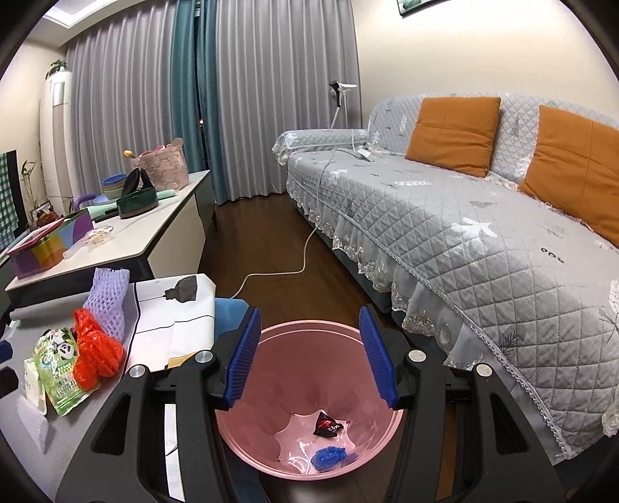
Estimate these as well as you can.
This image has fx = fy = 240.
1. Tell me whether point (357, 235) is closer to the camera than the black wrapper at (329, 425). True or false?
False.
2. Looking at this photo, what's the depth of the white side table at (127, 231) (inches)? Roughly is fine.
Approx. 17 inches.
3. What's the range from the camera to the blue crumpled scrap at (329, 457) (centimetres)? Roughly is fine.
Approx. 33 centimetres.
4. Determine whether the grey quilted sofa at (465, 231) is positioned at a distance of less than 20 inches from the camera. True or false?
True.
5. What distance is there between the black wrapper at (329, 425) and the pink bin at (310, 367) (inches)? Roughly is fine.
Approx. 7 inches.
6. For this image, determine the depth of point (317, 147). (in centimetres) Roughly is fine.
Approx. 160 centimetres.
